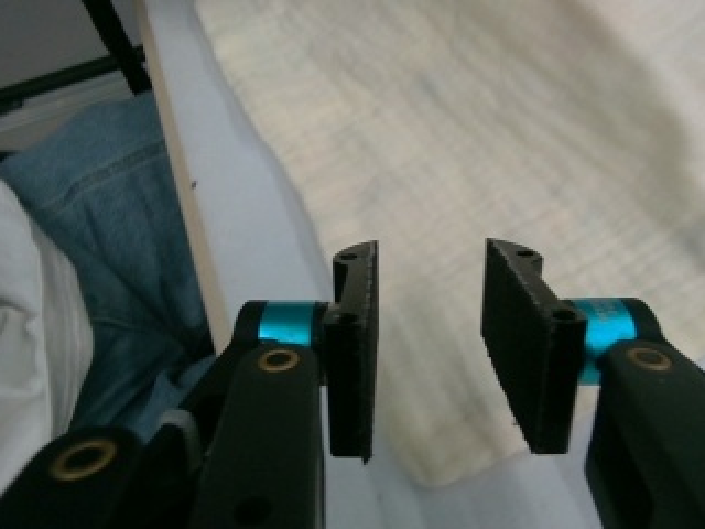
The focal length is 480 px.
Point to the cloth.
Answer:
(578, 142)

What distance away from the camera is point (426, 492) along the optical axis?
13.2cm

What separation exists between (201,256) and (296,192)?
45 mm

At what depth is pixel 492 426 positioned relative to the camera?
0.14 m

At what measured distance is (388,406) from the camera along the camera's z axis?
146 millimetres

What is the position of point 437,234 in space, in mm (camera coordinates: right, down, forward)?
(31, -11, 173)

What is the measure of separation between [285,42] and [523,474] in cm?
22.3

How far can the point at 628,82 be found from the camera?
0.630ft

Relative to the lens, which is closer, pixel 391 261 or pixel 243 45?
pixel 391 261

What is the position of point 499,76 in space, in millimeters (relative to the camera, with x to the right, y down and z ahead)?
(65, -83, 207)

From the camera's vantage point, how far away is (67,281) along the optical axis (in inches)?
10.30

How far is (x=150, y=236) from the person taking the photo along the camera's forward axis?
1.091 feet

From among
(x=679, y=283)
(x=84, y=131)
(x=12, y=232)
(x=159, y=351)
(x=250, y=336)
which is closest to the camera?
(x=250, y=336)

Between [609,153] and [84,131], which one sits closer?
[609,153]

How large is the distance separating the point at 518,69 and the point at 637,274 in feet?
0.35

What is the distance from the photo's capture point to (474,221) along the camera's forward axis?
0.17m

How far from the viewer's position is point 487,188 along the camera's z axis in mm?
179

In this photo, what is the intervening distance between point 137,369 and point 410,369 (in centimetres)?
20.9
